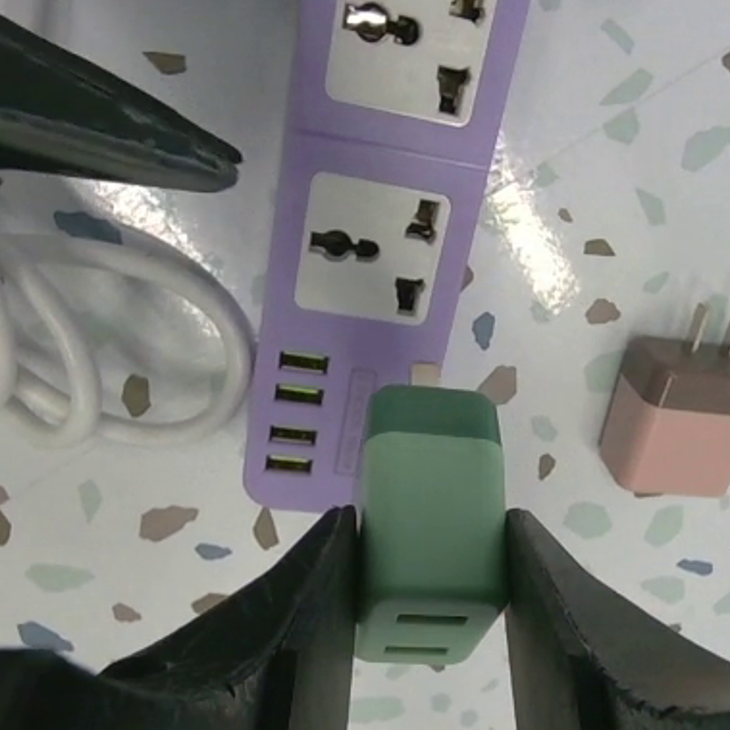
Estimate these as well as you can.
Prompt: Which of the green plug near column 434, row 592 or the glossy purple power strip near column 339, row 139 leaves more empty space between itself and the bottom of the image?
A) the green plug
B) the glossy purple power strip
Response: B)

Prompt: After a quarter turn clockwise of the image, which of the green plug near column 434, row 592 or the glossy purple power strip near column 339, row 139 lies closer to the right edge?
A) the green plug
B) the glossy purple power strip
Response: B)

